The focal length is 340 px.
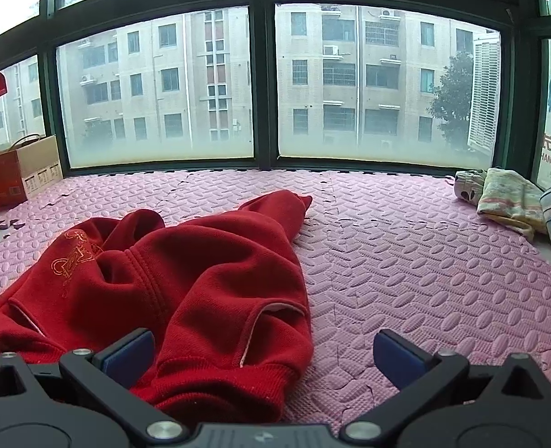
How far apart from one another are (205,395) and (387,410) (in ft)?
0.392

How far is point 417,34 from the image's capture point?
0.640m

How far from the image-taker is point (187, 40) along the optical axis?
70.1 cm

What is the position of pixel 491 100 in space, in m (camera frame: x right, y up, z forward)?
(0.535, 0.316, 0.675)

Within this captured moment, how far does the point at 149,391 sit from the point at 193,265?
12.9cm

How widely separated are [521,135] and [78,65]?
3.771 feet

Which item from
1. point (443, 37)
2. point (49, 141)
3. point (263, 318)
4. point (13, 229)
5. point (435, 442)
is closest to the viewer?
point (435, 442)

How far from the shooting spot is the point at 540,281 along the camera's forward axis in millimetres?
307

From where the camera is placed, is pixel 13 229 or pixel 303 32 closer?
pixel 13 229

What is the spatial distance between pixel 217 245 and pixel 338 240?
0.191 meters

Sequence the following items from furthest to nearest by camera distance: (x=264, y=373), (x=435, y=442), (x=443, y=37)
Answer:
1. (x=443, y=37)
2. (x=264, y=373)
3. (x=435, y=442)

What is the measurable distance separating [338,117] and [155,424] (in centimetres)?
76.9

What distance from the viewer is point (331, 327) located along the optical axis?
10.57 inches

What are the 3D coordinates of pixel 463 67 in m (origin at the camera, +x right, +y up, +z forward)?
(0.449, 0.381, 0.655)

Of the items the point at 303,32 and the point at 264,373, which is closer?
the point at 264,373

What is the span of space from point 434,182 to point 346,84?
0.290 metres

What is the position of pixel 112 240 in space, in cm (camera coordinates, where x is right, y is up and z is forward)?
(-16.7, -1.5, 31.9)

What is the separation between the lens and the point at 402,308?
288mm

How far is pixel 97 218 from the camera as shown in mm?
361

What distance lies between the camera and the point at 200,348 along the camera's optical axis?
194mm

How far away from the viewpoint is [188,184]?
0.661 meters

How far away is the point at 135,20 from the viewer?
2.148ft

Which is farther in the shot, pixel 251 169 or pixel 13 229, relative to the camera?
pixel 251 169
